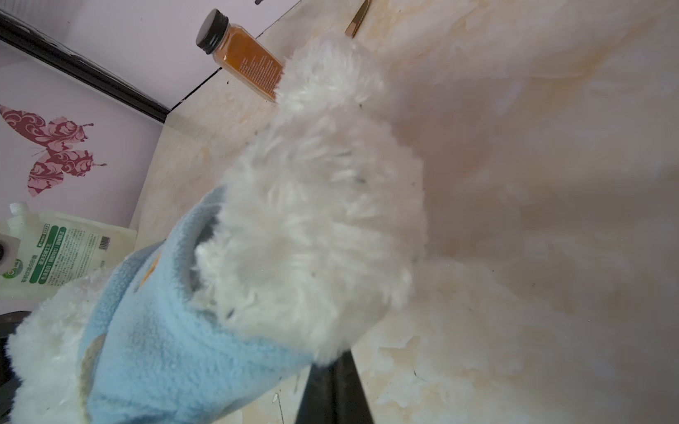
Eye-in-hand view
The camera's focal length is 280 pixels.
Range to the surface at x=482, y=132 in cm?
18.0 cm
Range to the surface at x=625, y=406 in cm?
11.5 cm
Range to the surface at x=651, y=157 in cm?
12.9 cm
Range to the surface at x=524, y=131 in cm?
16.5 cm
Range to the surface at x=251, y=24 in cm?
49.5 cm
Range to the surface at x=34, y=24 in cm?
54.9 cm
